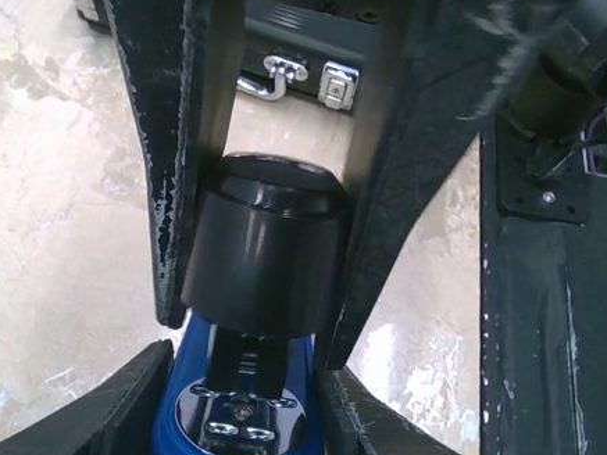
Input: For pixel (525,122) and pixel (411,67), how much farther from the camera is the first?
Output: Approximately 37.2 centimeters
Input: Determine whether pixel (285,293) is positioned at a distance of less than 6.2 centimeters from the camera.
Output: Nope
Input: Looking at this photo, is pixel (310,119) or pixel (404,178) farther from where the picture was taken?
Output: Pixel (310,119)
